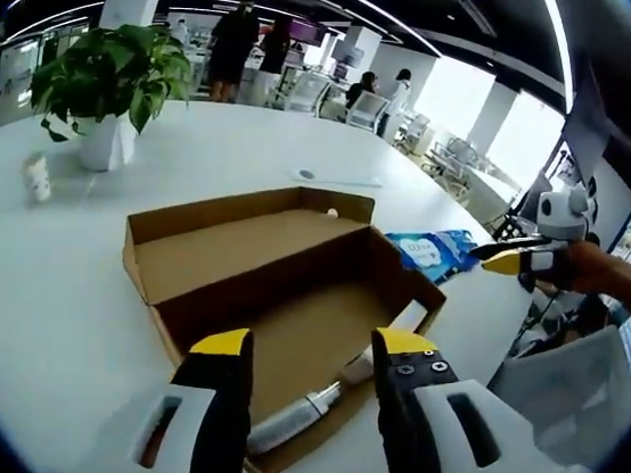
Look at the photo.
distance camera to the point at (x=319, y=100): 102.5 in
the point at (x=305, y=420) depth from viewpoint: 6.8 in
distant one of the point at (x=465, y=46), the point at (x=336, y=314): The point at (x=465, y=46)
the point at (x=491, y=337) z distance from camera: 14.4 in
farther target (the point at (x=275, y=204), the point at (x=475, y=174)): The point at (x=475, y=174)
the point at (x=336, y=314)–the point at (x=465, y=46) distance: 228.6 in
